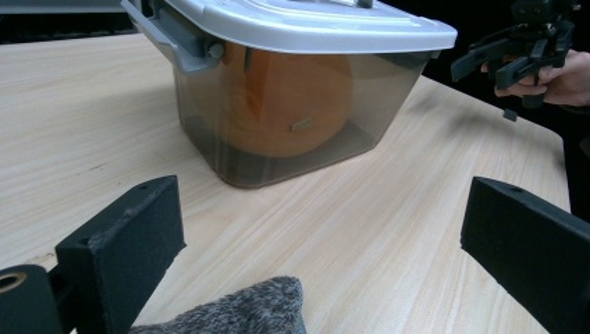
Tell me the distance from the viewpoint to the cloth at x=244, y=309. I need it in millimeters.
154 millimeters
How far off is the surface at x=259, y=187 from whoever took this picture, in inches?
9.9 inches
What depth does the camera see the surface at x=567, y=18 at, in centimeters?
36.7 centimeters
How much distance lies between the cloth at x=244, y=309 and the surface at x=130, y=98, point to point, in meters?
0.263 meters
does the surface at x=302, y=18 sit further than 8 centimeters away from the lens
yes
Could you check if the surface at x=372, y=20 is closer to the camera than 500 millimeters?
yes
